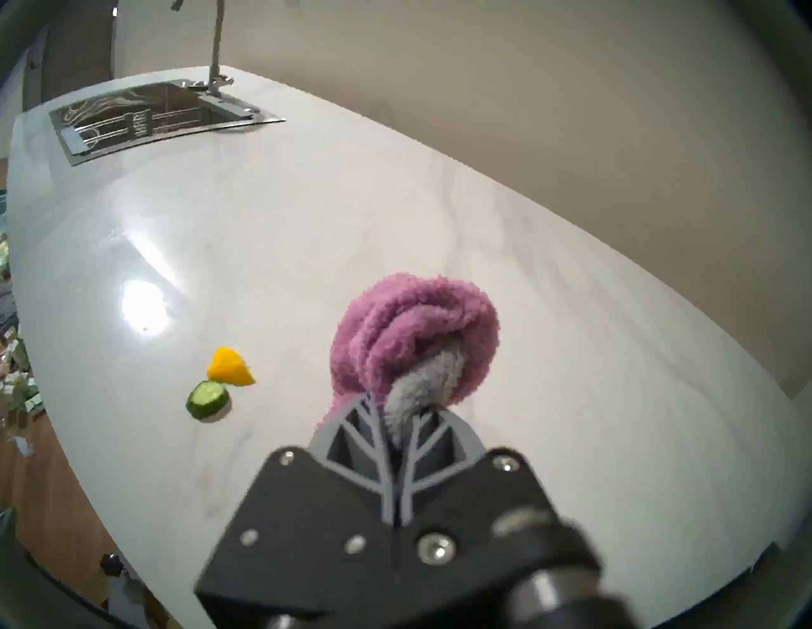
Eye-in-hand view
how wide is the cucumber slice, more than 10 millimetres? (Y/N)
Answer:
Y.
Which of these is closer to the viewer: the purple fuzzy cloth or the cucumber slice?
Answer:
The purple fuzzy cloth.
